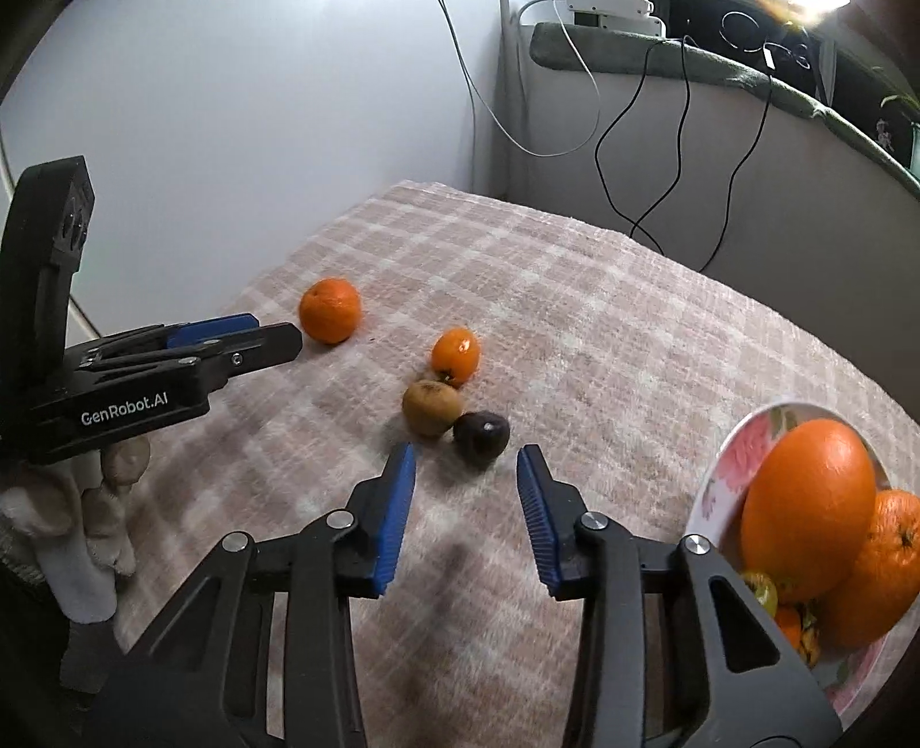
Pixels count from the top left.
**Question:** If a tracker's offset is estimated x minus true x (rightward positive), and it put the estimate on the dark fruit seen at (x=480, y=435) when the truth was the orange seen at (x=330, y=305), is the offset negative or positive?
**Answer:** Positive

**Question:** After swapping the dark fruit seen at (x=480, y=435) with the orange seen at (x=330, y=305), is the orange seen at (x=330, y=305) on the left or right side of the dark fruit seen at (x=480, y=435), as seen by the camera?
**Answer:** Right

